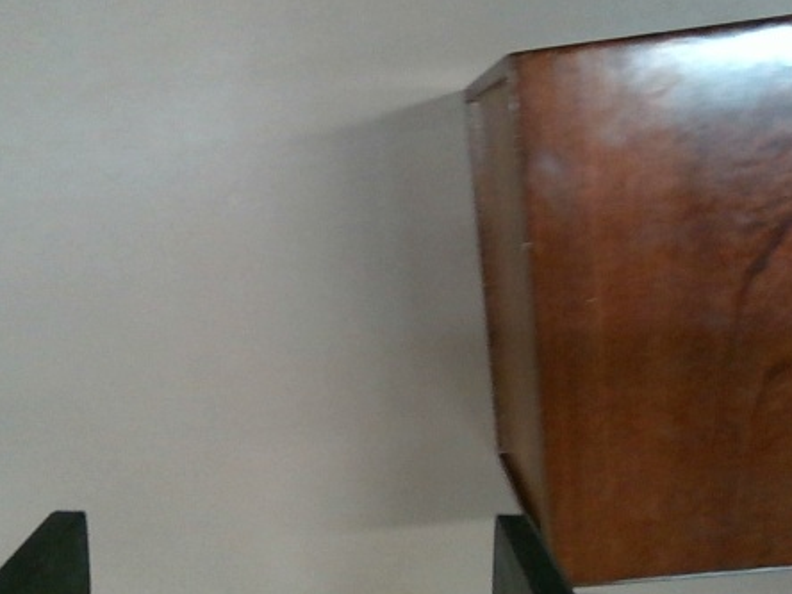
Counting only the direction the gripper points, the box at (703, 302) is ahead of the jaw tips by 26 cm.
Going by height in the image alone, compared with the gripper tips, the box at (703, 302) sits higher.
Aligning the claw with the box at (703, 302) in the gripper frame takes 23 cm to the right and 3 cm up.
